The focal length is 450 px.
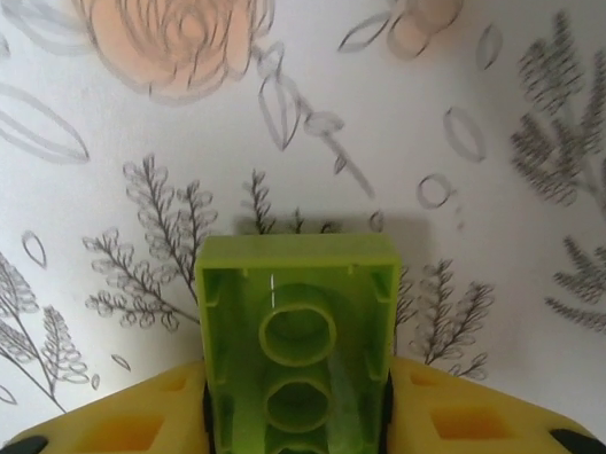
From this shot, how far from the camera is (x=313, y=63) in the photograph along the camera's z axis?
72mm

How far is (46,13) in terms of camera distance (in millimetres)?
66

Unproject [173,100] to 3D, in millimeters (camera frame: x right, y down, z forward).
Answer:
(-21, -21, 73)

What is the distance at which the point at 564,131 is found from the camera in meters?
0.080

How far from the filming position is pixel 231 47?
0.231ft

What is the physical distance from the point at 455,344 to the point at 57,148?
87 millimetres

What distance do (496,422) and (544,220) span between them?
1.54 inches

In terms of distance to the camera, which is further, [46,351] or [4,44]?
[46,351]

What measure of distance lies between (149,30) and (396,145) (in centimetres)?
4.5

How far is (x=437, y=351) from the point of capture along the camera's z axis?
9.8cm

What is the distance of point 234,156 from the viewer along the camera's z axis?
77mm

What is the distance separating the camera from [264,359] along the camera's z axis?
0.271 ft

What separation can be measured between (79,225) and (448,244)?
0.069m

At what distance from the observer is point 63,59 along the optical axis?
0.069 metres

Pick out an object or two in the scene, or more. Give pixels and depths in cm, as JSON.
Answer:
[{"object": "table", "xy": [515, 75], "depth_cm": 7.6}, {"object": "lime green brick", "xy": [298, 314], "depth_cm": 8.0}]

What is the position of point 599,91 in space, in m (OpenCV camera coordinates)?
(0.052, -0.024, 0.078)

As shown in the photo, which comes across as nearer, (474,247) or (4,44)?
(4,44)
